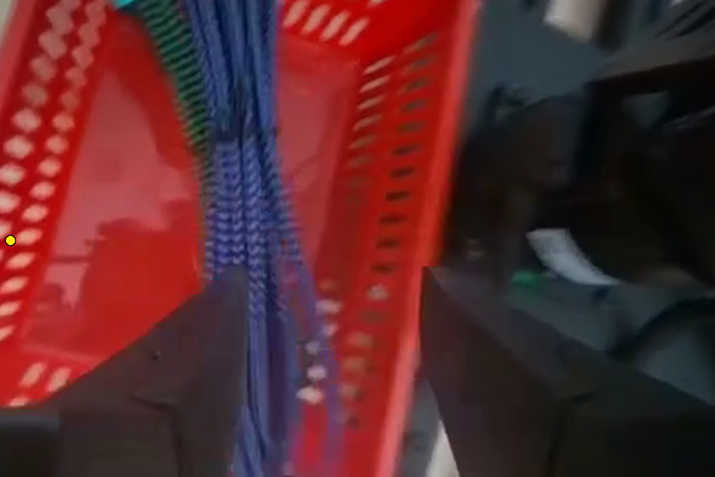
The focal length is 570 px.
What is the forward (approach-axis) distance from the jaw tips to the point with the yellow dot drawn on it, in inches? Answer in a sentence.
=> Measured along the approach axis, the fingertips are short of the point with the yellow dot drawn on it by 1.5 inches.
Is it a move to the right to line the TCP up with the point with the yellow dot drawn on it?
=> no
